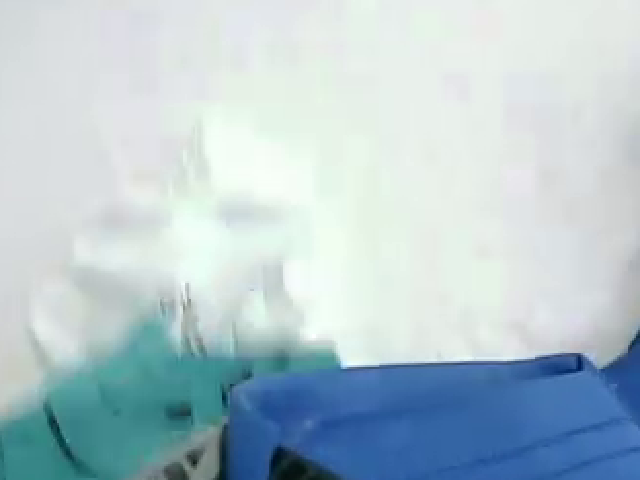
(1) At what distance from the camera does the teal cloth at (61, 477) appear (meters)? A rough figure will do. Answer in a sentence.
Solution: From the viewpoint of this photo, the teal cloth at (61, 477) is 0.31 meters away.
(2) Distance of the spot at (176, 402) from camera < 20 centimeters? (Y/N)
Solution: N
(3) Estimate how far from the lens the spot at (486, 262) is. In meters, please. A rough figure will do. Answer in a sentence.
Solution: Relative to the camera, the spot at (486, 262) sits at a depth of 0.33 meters.
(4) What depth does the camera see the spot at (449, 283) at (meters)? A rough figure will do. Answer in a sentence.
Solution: The spot at (449, 283) is at a depth of 0.33 meters.
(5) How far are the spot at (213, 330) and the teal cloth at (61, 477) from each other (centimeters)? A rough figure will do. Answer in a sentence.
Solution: The actual distance between the spot at (213, 330) and the teal cloth at (61, 477) is close to 8 centimeters.
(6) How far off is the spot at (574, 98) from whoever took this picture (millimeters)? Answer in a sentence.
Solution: The distance between the lens and the spot at (574, 98) is 332 millimeters.
